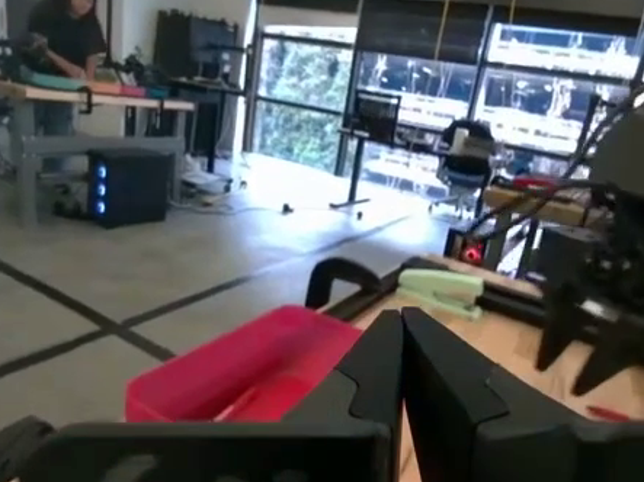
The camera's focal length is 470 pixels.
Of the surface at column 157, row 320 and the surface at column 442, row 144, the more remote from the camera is the surface at column 442, row 144.
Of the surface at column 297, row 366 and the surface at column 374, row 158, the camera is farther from the surface at column 374, row 158.
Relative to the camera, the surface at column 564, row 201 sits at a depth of 1.78 m.
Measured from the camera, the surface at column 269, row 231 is 3.58 m away.
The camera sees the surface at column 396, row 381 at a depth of 0.07 m.
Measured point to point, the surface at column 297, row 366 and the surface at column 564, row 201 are 1.69 m apart.
